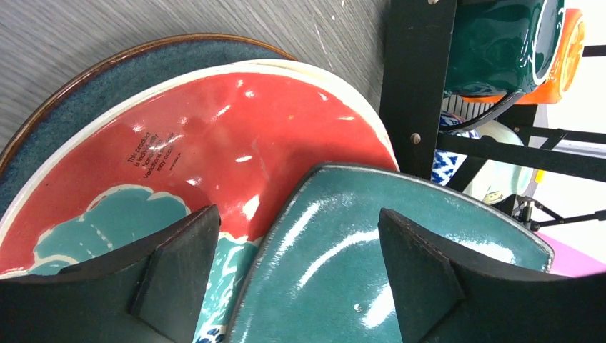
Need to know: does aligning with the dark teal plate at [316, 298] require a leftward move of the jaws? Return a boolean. false
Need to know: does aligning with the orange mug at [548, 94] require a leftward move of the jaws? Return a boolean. false
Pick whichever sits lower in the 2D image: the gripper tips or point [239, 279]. Point [239, 279] is lower in the 2D image.
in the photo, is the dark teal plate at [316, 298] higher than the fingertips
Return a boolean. False.
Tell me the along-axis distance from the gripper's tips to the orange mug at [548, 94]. Around 153 mm to go.
